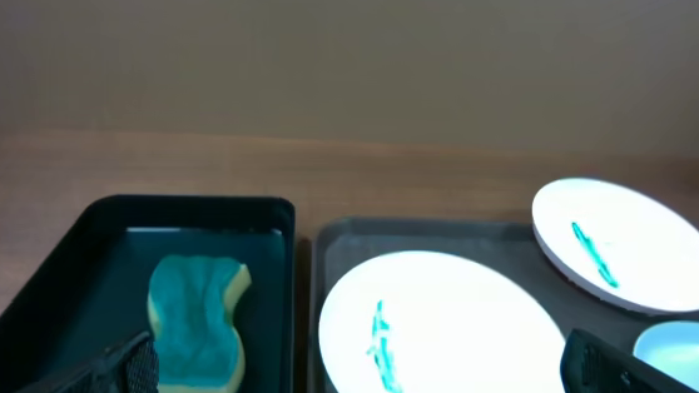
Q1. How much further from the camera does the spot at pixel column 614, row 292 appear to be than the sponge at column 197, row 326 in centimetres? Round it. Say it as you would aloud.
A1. eight centimetres

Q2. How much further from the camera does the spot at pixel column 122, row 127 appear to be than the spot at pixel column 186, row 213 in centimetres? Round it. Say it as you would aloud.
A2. twenty centimetres

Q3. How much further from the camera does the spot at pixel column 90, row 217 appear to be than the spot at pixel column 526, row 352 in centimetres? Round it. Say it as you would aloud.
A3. five centimetres

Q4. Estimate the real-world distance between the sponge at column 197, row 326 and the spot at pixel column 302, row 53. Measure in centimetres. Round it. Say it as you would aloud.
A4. thirty-nine centimetres

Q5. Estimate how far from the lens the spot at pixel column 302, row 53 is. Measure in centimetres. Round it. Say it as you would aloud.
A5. fifty-five centimetres

